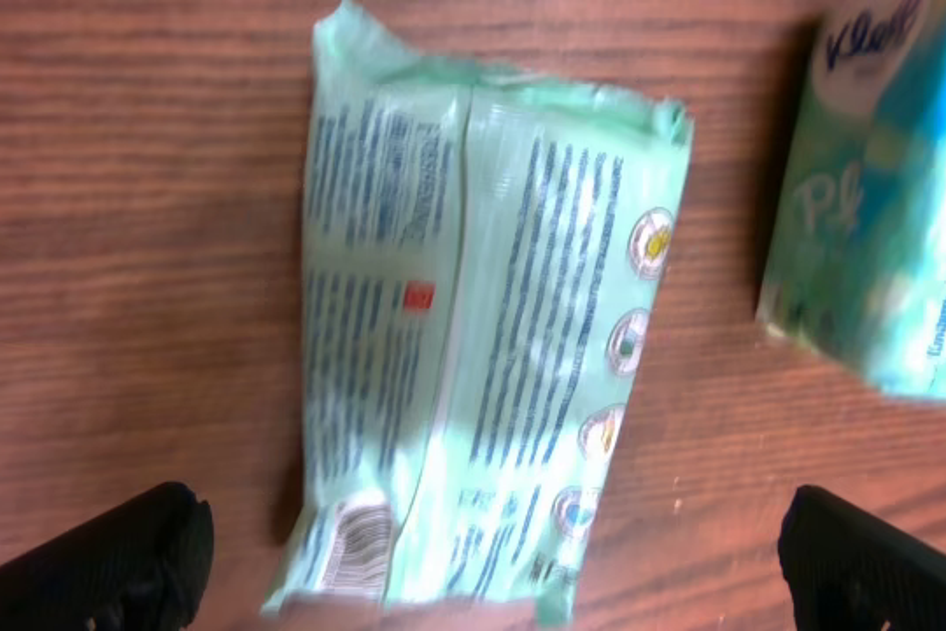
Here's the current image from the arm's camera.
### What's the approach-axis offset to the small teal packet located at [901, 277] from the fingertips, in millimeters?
18 millimeters.

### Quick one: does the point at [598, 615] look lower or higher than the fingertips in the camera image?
Lower.

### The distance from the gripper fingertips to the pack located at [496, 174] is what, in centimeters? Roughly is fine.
6 centimeters.

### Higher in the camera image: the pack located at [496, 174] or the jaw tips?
The pack located at [496, 174].

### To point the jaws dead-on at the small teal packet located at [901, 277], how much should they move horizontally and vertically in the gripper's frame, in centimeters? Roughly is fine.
Right: 7 centimeters / up: 4 centimeters.

